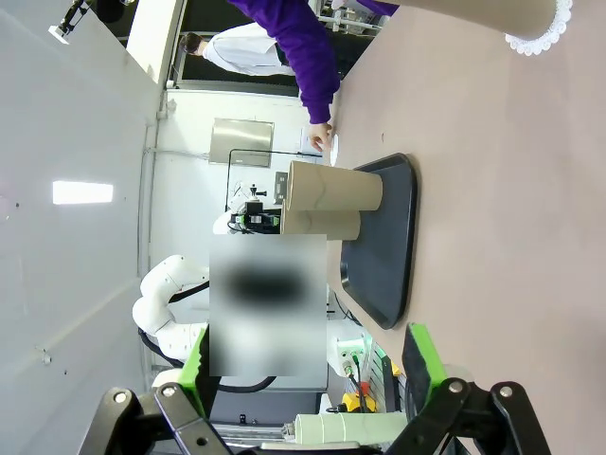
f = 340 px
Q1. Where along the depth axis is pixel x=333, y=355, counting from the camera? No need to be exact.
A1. 1.0 m.

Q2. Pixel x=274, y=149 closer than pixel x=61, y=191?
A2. No.

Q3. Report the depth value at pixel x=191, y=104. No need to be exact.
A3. 4.1 m.

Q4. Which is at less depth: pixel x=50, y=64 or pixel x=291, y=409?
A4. Pixel x=50, y=64.

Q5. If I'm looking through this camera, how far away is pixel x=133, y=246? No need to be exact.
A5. 3.7 m.

